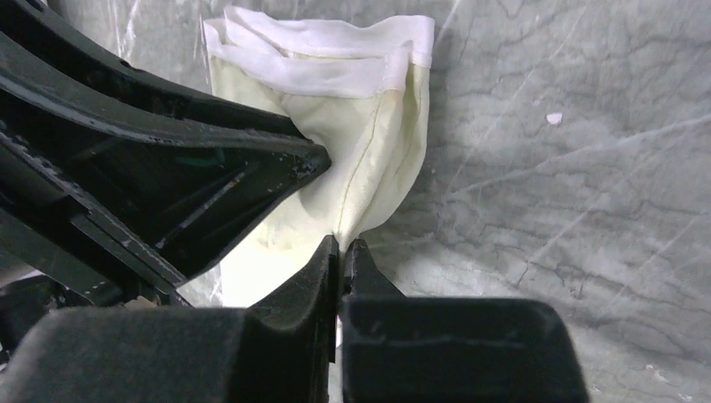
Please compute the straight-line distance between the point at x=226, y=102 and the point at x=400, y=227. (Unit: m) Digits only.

0.095

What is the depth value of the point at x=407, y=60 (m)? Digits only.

0.130

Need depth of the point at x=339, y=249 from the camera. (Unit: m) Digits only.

0.133

